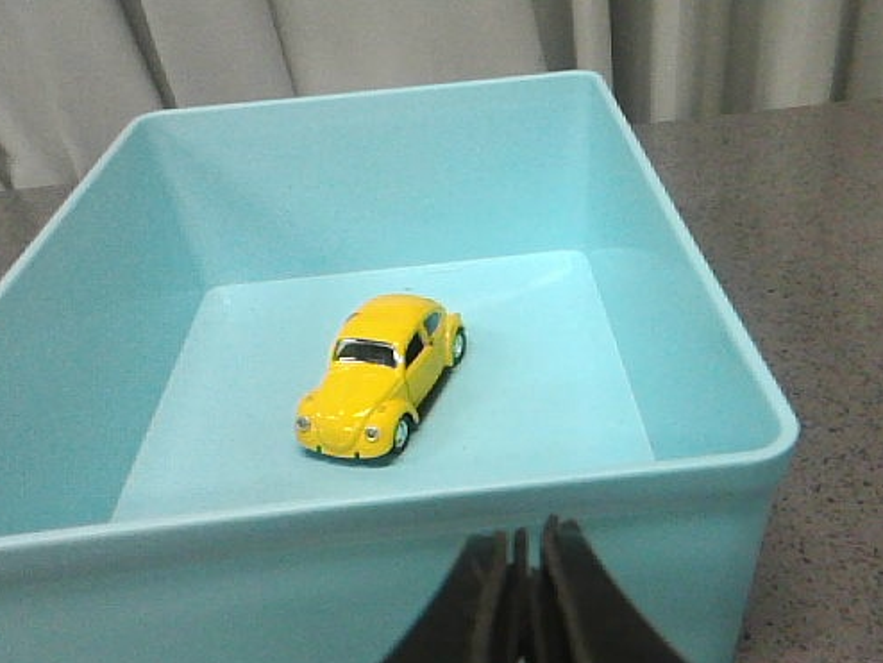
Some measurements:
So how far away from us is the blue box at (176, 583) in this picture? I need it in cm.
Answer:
21.2 cm
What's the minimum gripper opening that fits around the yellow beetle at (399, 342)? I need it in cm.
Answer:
4.4 cm
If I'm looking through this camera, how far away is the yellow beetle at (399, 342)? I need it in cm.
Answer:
37.1 cm
